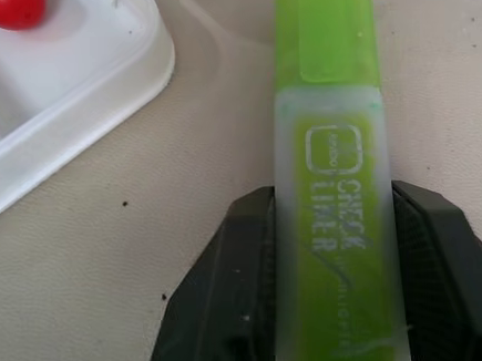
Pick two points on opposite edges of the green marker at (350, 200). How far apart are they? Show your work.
True span ≈ 2.2 cm
Edge pixels: (277, 200), (392, 200)
Span in the image = 392 - 277 = 115 px
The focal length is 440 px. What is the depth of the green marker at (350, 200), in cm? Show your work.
Distance from the camera = focal length · true span / span in the image = 440 · 2.2 / 115 = 8.4 cm
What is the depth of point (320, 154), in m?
0.086
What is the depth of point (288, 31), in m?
0.098
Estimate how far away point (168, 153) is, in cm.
10.4
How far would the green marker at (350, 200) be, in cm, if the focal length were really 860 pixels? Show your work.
Distance from the camera = focal length · true span / span in the image = 860 · 2.2 / 115 = 16.5 cm
